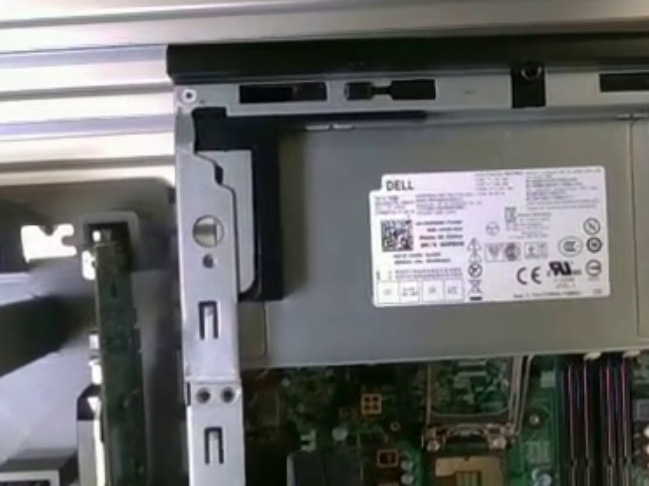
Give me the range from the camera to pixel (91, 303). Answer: 36.1 centimetres
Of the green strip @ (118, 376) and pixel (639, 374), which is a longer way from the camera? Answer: pixel (639, 374)
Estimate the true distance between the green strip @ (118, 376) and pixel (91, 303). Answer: 6.8 centimetres
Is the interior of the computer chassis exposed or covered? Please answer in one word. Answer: Exposed
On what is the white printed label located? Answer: The white printed label is on the flat grey metal casing of a component inside the computer.
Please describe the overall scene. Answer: The photograph shows the inside of a piece of computer equipment, with a grey metal unit bearing a white Dell label. Part of a green circuit board is visible along the bottom, and a metal bracket runs vertically to the left of the unit. Ridged silvery metal surfaces appear at the upper left.
